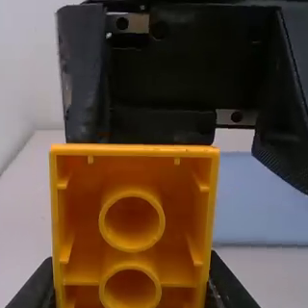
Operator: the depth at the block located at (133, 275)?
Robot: 8.0 centimetres.
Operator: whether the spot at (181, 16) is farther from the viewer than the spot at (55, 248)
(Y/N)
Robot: Y.
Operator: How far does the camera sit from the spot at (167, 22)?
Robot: 15.5 centimetres.
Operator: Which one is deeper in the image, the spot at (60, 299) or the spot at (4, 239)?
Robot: The spot at (4, 239).
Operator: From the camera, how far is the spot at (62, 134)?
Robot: 95.8 centimetres.
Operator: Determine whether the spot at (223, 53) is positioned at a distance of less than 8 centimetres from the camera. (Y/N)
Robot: N.
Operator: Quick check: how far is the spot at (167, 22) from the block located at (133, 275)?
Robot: 11.1 centimetres.
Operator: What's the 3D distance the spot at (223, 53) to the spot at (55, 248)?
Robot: 11.9 centimetres.
